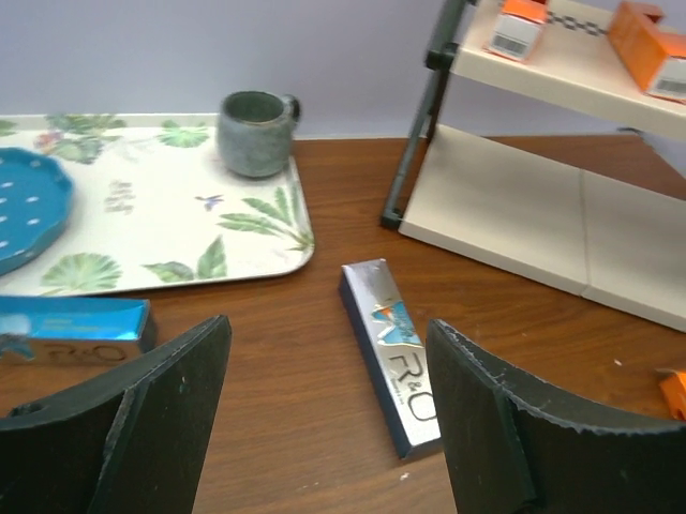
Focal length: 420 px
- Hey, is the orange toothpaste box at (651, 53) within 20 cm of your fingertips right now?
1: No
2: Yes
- 1
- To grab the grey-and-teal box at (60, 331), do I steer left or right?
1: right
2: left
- 2
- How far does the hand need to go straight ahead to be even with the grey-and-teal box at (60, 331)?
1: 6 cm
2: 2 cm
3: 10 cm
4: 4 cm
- 3
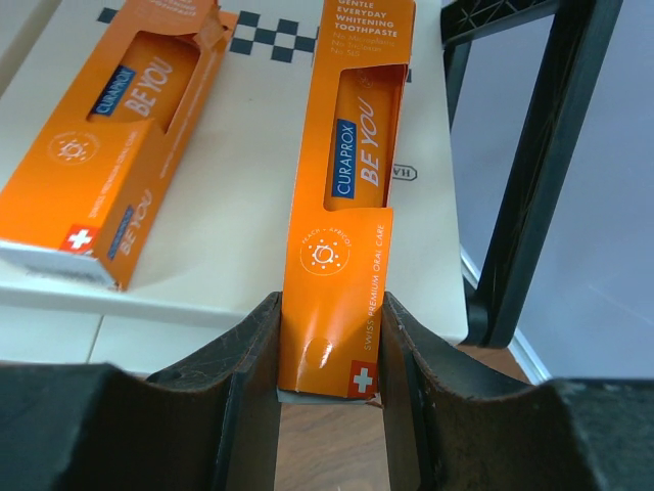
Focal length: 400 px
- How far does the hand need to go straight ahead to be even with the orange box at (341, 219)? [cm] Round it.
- 1 cm
